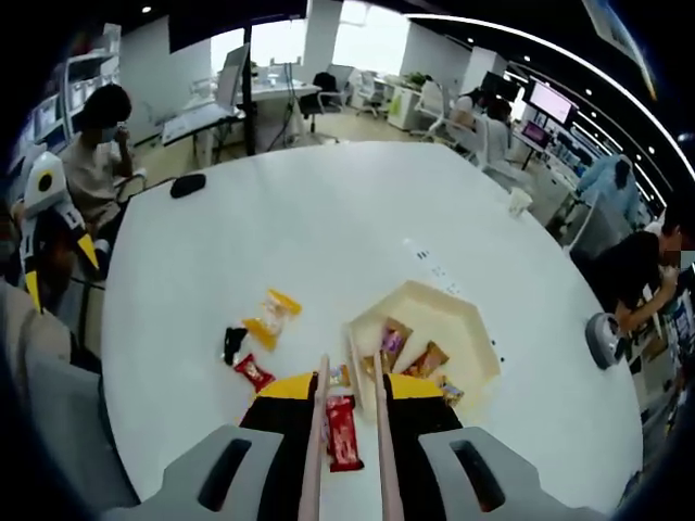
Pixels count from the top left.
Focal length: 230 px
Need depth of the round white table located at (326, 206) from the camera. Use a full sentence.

The round white table located at (326, 206) appears at a camera distance of 17.5 in.

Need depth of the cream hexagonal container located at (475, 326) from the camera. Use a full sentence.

The cream hexagonal container located at (475, 326) appears at a camera distance of 11.7 in.

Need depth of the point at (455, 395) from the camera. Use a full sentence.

The point at (455, 395) appears at a camera distance of 9.5 in.

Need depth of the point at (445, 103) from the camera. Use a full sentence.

The point at (445, 103) appears at a camera distance of 68.4 in.

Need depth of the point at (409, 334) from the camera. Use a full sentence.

The point at (409, 334) appears at a camera distance of 11.3 in.

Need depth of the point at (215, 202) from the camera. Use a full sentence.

The point at (215, 202) appears at a camera distance of 16.3 in.

